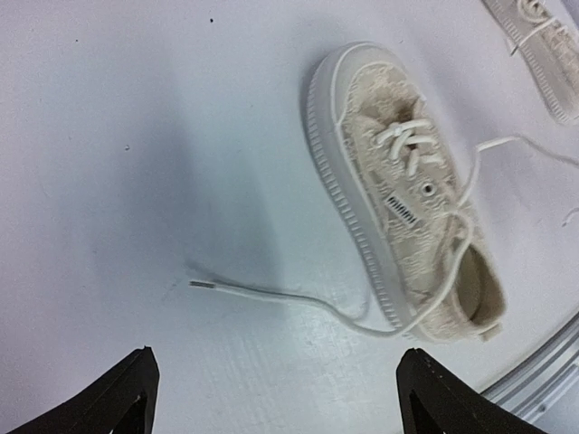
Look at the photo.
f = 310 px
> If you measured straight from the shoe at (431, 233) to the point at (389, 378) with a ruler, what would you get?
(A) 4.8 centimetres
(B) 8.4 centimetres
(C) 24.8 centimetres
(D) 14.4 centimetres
(D)
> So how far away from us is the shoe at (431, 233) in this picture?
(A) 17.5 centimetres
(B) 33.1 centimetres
(A)
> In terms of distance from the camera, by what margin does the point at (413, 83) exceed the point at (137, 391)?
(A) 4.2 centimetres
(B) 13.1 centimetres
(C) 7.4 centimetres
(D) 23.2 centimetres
(B)
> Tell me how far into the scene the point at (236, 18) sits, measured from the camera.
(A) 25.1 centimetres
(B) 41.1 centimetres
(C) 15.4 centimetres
(A)
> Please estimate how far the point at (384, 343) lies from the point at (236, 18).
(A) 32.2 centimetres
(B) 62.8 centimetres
(A)
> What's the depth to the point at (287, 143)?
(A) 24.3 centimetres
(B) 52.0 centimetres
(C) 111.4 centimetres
(A)
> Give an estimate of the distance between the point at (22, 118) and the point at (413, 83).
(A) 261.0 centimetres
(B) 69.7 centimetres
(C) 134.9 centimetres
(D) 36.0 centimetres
(D)
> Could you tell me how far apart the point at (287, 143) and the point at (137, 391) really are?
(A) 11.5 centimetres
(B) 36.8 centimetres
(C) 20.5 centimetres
(C)
